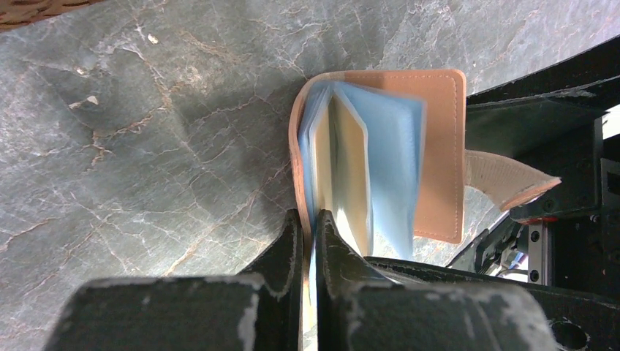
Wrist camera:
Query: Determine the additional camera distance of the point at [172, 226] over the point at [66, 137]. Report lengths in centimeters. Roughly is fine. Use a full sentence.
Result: Seen from the camera, the point at [172, 226] lies further off than the point at [66, 137] by about 4 centimeters.
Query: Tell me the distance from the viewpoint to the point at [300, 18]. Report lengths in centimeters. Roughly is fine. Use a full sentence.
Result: The point at [300, 18] has a depth from the camera of 15 centimeters.
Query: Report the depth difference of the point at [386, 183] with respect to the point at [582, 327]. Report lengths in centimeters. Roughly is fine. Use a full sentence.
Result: The camera's distance to the point at [386, 183] is greater than its distance to the point at [582, 327] by 5 centimeters.
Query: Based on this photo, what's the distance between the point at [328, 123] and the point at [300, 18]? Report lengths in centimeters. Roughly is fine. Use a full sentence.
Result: In the real scene, the point at [328, 123] and the point at [300, 18] are separated by 5 centimeters, point to point.
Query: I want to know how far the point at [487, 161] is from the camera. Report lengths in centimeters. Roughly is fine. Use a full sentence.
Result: The distance from the camera to the point at [487, 161] comes out to 15 centimeters.
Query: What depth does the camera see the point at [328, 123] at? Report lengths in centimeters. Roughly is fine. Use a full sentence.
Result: In this image, the depth of the point at [328, 123] is roughly 14 centimeters.
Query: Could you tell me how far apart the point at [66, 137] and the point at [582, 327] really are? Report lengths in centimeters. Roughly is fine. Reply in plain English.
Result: Straight-line distance, the point at [66, 137] to the point at [582, 327]: 18 centimeters.
